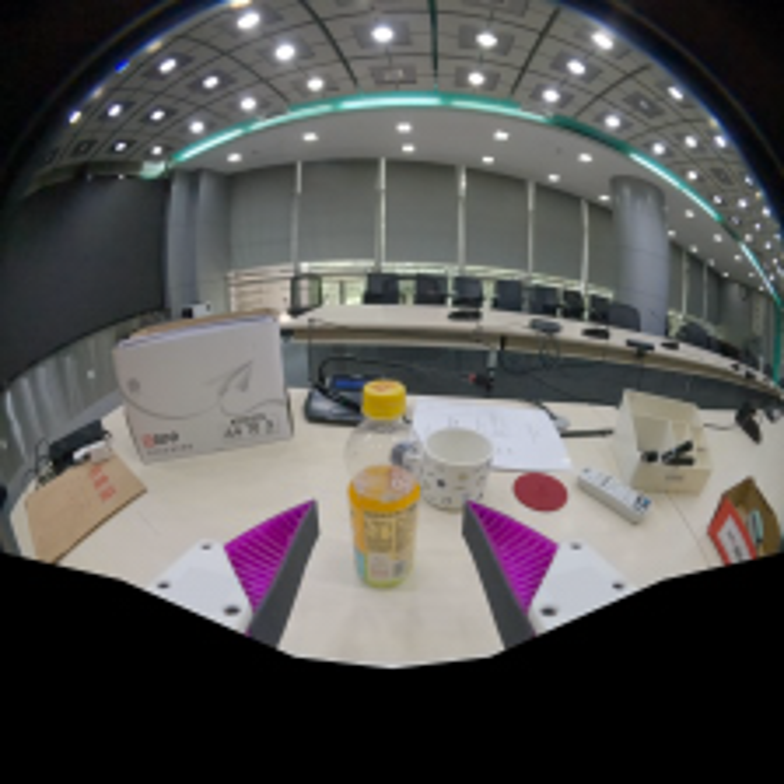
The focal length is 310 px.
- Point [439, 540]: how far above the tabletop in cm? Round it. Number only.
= 0
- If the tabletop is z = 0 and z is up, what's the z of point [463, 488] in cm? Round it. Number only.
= 4
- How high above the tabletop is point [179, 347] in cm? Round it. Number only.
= 20
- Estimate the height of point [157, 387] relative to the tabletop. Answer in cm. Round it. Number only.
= 14
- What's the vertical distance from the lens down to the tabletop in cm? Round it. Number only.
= 29
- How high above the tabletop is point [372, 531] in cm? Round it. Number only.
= 9
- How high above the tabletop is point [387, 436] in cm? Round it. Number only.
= 18
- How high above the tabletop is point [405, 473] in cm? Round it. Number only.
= 15
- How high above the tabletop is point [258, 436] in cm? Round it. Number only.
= 2
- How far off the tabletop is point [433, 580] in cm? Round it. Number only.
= 0
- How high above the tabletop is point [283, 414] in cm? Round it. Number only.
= 5
